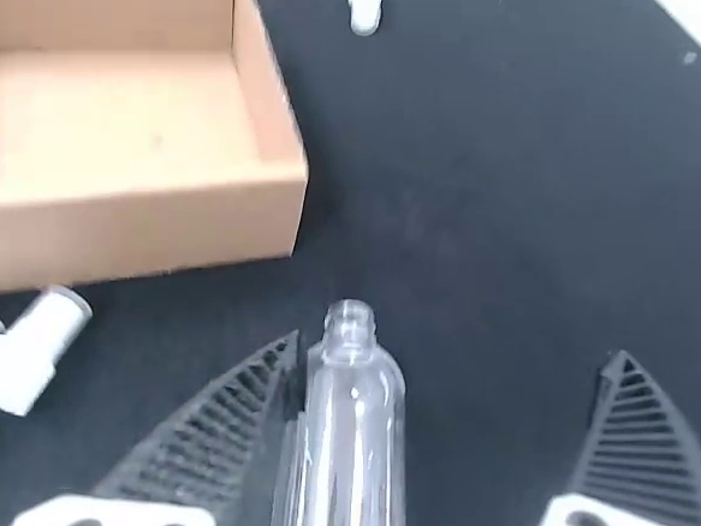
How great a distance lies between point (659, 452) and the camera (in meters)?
0.085

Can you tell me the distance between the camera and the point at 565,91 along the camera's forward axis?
31.8 cm

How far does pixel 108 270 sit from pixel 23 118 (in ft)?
0.301

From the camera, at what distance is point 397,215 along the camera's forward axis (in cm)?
25.3

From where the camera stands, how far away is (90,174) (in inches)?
9.22

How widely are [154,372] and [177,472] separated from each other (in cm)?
12.2

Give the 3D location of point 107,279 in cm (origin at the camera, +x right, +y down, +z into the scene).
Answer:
(-9.5, 0.6, 21.4)

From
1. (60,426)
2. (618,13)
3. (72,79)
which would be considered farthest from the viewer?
(618,13)

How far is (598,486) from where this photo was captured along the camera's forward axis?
0.267ft

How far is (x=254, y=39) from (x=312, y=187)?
6.9cm

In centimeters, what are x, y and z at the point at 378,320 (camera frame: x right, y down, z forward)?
(1.1, 2.4, 22.5)

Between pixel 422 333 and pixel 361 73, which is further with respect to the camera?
pixel 361 73

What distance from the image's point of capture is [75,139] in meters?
0.241

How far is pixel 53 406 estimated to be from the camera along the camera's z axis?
0.190 metres

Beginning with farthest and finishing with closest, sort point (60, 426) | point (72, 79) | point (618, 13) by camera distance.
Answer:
point (618, 13)
point (72, 79)
point (60, 426)

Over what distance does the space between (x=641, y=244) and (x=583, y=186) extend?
0.131 feet

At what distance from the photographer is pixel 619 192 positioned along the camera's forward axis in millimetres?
285

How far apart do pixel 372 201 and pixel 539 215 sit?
0.084 meters

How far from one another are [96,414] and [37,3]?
0.187m

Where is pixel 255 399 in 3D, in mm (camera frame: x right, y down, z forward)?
(-18, 26, 104)

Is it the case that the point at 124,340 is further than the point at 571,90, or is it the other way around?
the point at 571,90

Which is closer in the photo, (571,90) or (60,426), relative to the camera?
(60,426)

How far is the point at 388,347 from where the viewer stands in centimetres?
22.0
